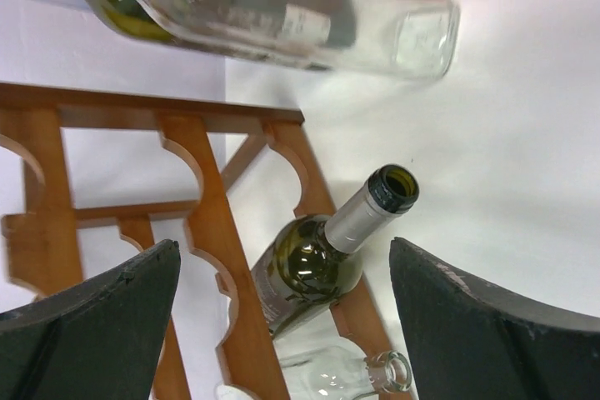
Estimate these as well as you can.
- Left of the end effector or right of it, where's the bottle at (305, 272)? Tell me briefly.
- The bottle at (305, 272)? right.
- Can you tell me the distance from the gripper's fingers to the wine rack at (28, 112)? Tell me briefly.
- approx 211 millimeters
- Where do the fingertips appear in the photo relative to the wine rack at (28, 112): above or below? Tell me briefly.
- The fingertips appear below the wine rack at (28, 112) in the photo.
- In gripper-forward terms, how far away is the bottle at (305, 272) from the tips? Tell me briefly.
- It's 49 millimeters.
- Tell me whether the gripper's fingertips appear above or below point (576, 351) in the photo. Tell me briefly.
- The gripper's fingertips appear above point (576, 351) in the photo.
